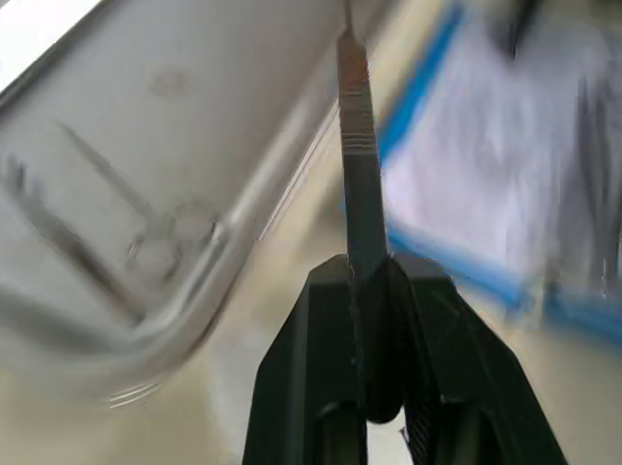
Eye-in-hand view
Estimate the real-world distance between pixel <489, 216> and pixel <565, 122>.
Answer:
0.067 meters
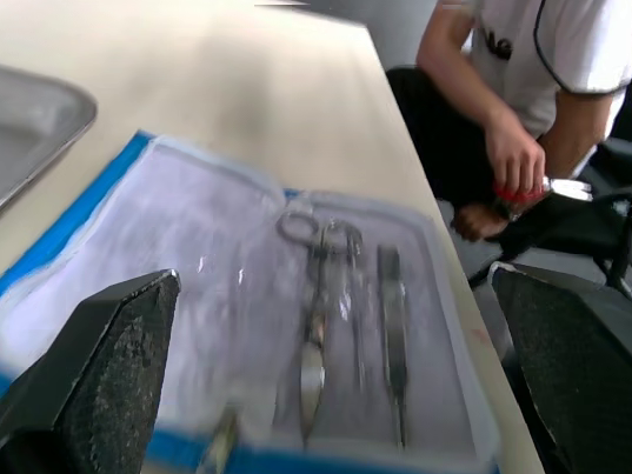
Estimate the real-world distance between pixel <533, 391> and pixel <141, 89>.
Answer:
0.356 meters
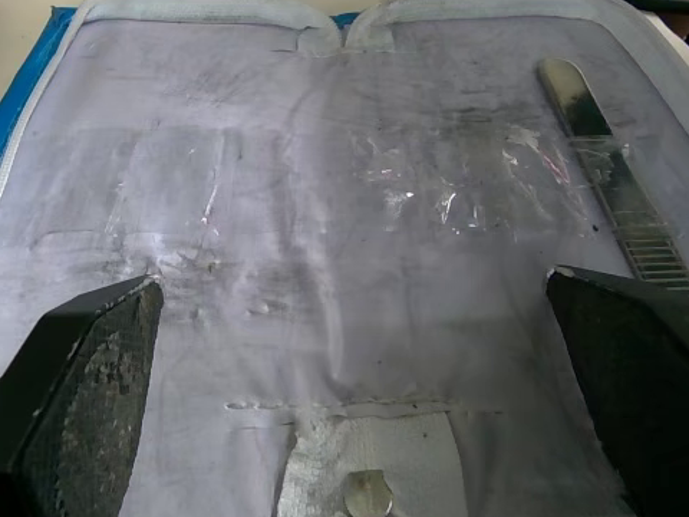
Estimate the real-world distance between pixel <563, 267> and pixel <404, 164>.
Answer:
0.046 meters
